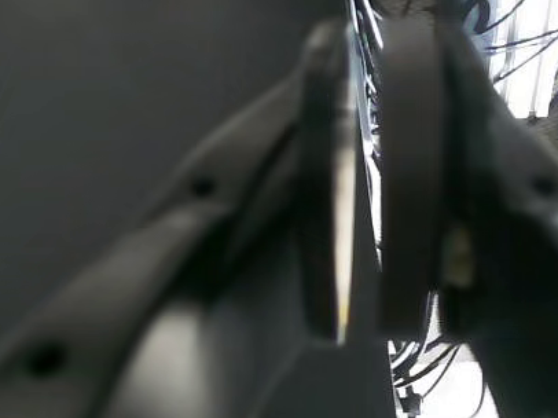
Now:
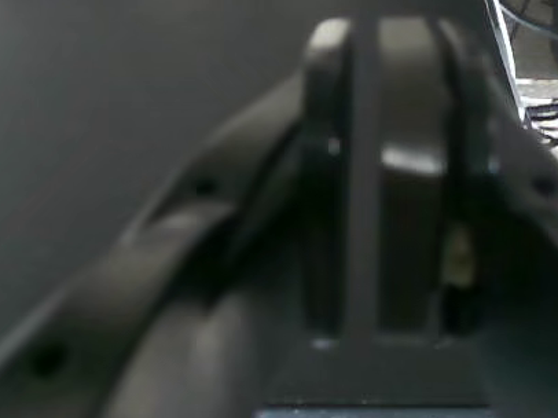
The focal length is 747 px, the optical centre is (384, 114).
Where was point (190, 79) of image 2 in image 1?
[34, 117]
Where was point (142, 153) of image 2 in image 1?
out of view
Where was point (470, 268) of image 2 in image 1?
on the gripper
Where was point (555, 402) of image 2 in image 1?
on the gripper
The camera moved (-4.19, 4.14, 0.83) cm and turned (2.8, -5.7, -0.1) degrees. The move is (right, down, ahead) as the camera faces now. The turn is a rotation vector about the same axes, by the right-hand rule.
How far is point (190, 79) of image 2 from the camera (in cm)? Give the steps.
In image 1: (34, 117)
Lens distortion: small
Corrected for the turn = (34, 117) rotated by (-2.8, 5.7, 0.1) degrees = (120, 152)
Shift in y = 152 − 79 = 73 px
Pixels from centre = 152 − 114 = 38 px
Depth = (focal length × move down − pixels from centre × move ahead) ÷ shift = (747 × 4.14 − 38 × 0.83) ÷ 73 = (3092.58 − 31.54) ÷ 73 = 3061.04 ÷ 73 = 41.9 cm
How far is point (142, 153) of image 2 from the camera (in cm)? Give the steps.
In image 1: out of view, so can't triangulate
Depth ≈ 35.5 cm
